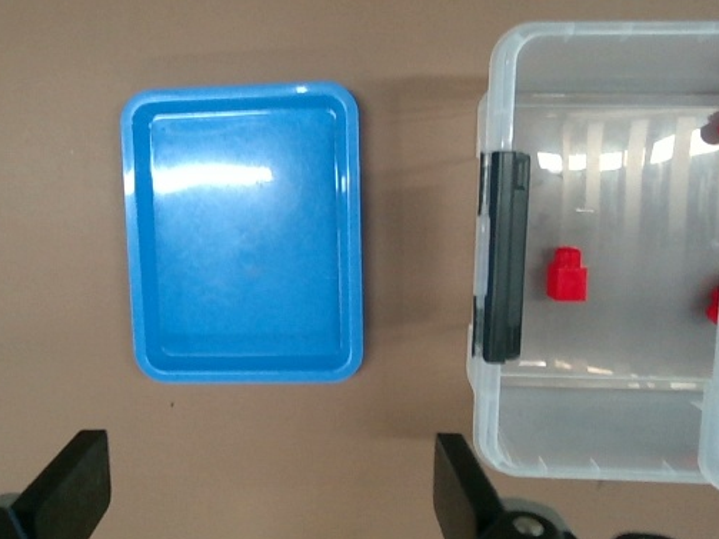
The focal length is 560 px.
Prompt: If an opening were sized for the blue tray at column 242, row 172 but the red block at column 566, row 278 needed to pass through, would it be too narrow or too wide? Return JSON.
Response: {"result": "too wide"}

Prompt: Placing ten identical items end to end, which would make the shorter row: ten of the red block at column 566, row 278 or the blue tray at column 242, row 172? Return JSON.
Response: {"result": "the red block"}

